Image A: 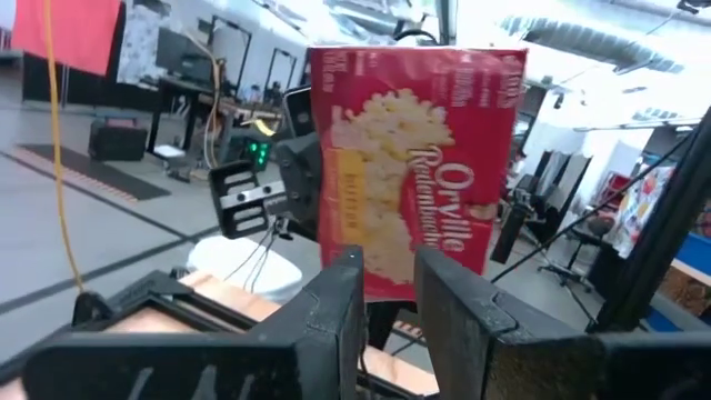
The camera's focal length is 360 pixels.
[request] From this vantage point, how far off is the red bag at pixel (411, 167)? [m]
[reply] About 0.18 m
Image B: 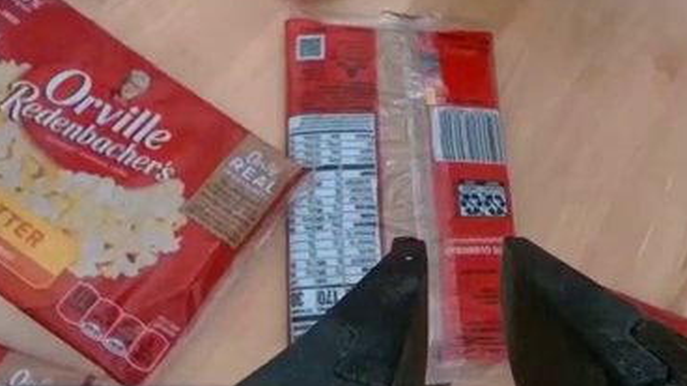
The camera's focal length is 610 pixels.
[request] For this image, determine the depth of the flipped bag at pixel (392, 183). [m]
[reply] About 0.26 m
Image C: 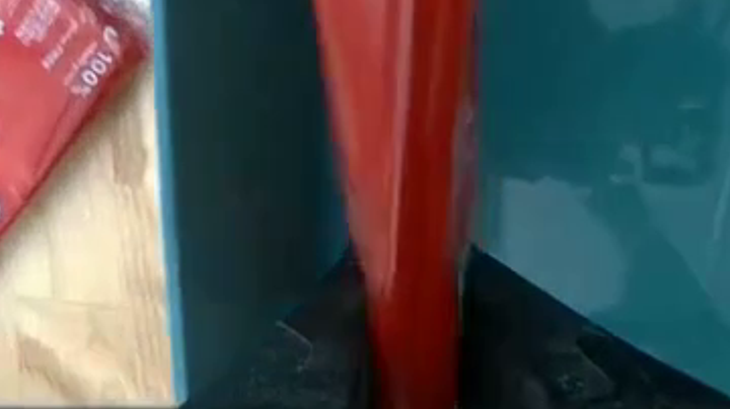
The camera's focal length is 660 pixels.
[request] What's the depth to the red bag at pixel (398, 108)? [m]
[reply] About 0.07 m
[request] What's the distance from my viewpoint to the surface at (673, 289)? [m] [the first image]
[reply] About 2.63 m
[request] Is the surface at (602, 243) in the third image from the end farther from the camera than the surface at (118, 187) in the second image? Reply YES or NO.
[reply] YES
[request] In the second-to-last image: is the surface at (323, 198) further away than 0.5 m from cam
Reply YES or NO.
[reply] NO
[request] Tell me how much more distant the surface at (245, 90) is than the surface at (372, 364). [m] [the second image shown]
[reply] About 0.22 m
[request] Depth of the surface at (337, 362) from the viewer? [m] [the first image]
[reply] About 0.06 m
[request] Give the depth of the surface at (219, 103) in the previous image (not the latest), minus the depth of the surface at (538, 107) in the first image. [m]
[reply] -4.41 m
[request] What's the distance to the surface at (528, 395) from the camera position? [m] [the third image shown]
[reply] About 0.07 m
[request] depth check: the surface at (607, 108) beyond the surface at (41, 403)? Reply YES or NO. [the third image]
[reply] NO
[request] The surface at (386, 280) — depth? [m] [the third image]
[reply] About 0.08 m
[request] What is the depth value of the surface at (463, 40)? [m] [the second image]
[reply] About 0.29 m
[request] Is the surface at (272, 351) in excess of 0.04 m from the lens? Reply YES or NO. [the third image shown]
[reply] YES
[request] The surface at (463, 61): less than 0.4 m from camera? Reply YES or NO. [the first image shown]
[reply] YES
